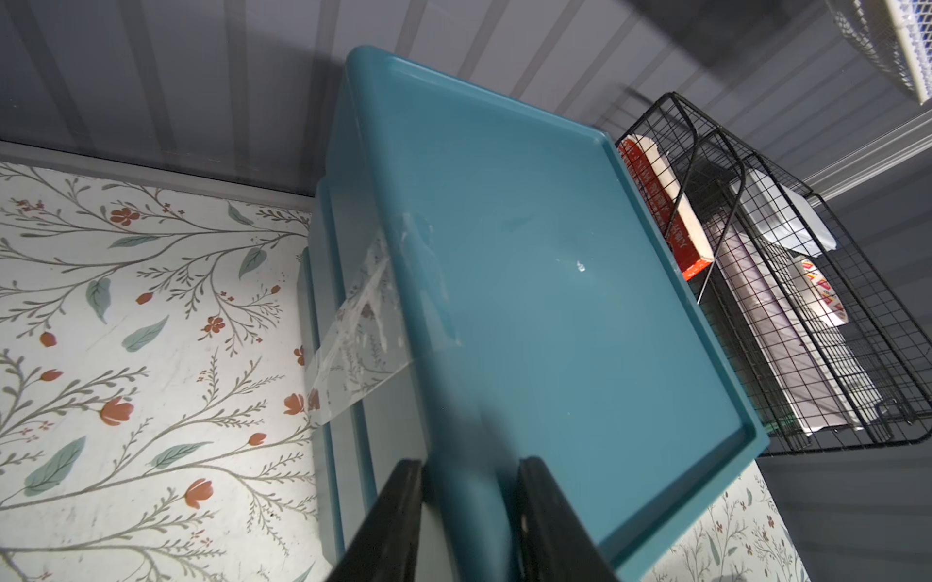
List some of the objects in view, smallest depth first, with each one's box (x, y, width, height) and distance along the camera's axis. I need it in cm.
red and white box: [618, 135, 95, 146], 25.7 cm
white plastic container: [740, 169, 97, 88], 35.7 cm

